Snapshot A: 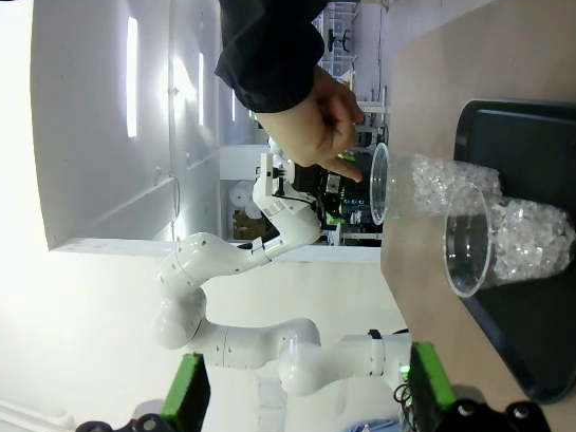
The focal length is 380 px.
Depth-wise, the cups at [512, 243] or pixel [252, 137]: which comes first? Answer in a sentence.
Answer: Of the cups at [512, 243] and pixel [252, 137], the shallower in depth is the cups at [512, 243].
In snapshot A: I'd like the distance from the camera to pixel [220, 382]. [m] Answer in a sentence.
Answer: Measured from the camera, pixel [220, 382] is 2.19 metres away.
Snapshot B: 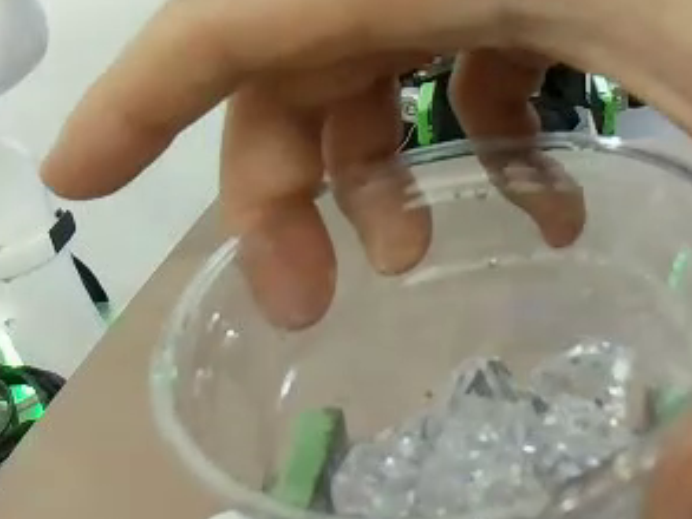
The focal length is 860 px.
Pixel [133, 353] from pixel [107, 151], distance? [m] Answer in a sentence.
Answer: The estimated distance from pixel [107, 151] to pixel [133, 353] is 0.51 metres.
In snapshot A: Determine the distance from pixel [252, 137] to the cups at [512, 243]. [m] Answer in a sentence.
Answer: Pixel [252, 137] and the cups at [512, 243] sit about 6.87 metres from each other.
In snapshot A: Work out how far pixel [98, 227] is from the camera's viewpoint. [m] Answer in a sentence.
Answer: The camera is separated from pixel [98, 227] by 2.53 metres.
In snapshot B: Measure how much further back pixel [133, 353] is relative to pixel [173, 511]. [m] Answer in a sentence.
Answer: With pixel [173, 511] set to zero depth, pixel [133, 353] sits at 0.16 metres.
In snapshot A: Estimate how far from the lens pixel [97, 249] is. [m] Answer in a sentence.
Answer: Seen from the camera, pixel [97, 249] lies at a depth of 1.95 metres.
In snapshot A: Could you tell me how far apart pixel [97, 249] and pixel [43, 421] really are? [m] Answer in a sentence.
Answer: The 3D distance between pixel [97, 249] and pixel [43, 421] comes to 1.61 metres.
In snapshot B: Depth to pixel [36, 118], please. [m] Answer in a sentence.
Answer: From where the picture was taken, pixel [36, 118] is about 1.88 metres away.
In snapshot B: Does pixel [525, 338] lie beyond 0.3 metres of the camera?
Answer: no
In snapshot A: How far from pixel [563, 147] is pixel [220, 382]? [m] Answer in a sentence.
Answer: Measured point to point, pixel [220, 382] and pixel [563, 147] are 2.31 metres apart.
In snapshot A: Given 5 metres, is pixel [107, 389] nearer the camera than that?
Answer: yes
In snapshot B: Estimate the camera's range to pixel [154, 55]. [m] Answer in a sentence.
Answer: The depth at pixel [154, 55] is 0.13 metres.
